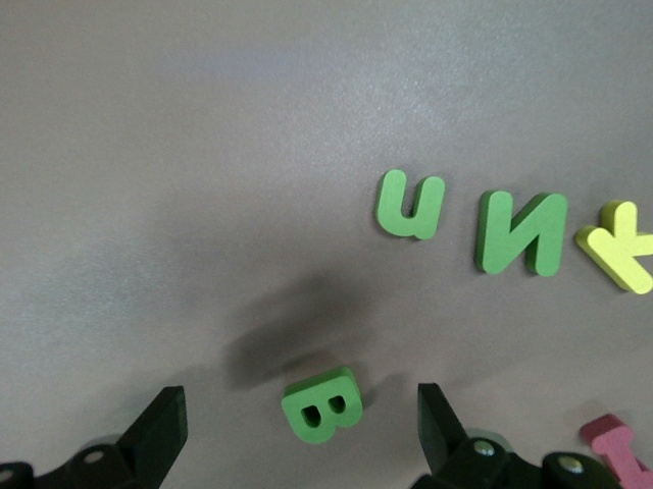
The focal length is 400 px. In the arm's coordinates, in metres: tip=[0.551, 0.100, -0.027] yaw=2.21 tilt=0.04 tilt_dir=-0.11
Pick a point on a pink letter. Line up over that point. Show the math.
Pink letter: pixel (618, 448)
Going straight down, the gripper lands at: (303, 389)
Gap right in the image ≈ 0.122 m
Gap up in the image ≈ -0.016 m
Image right, in the arm's axes = (cos(yaw), sin(yaw)) = (cos(2.21), sin(2.21)) = (-0.597, 0.803)
Image up, in the arm's axes = (-sin(yaw), cos(yaw)) = (-0.803, -0.597)
Move = gap right · image right + gap up · image up = 0.122 · (-0.597, 0.803) + (-0.016) · (-0.803, -0.597) = (-0.060, 0.108) m
Target = tip + move = (0.551, 0.100) + (-0.060, 0.108) = (0.491, 0.208) m
Length of the move = √((-0.060)² + 0.108²) = 0.124 m
Already lined up (within 0.02 m)? 0.124 ≥ 0.02, so no
